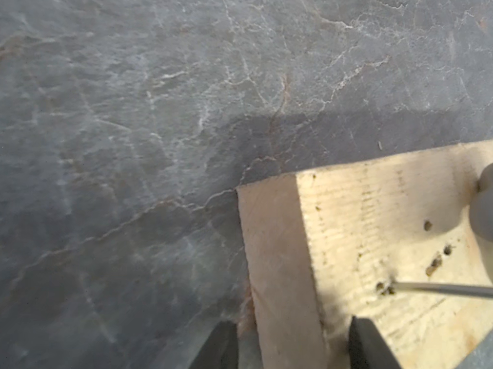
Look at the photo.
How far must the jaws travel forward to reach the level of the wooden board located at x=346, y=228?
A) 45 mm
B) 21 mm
B
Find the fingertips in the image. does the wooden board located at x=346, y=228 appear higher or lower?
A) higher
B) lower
A
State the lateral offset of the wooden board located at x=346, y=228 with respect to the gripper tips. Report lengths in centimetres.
right by 1.9 cm
